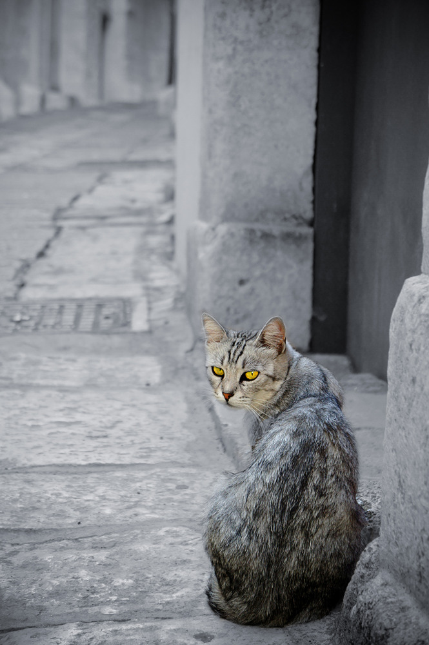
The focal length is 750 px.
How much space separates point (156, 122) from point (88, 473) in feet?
55.7

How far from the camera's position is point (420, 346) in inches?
61.8

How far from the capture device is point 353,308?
4.26 metres

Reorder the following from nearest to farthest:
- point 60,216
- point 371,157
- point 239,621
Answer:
1. point 239,621
2. point 371,157
3. point 60,216

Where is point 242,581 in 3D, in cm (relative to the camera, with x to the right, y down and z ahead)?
(7, 67, 192)

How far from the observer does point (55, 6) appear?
25562 mm

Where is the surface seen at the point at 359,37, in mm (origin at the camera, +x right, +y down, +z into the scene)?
(784, -1543, 4027)

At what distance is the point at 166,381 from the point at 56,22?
24.5 metres

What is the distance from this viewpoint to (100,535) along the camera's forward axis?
2543 mm

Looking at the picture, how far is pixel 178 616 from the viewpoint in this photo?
2.08 metres

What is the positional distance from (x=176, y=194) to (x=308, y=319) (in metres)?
2.40

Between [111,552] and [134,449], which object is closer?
[111,552]

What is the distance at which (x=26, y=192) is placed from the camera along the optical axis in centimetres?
941

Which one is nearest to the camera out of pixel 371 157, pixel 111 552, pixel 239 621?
pixel 239 621

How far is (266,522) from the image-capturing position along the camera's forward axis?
1.88 m

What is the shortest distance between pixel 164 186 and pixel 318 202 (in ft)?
18.6

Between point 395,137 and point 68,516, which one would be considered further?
point 395,137

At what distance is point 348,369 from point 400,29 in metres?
1.80

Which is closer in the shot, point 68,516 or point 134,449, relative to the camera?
point 68,516

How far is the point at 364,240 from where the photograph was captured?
403 cm

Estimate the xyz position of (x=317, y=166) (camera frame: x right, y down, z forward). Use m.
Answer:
(0.58, -0.88, 4.23)

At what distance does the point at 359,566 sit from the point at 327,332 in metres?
2.61

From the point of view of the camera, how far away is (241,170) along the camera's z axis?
426 centimetres
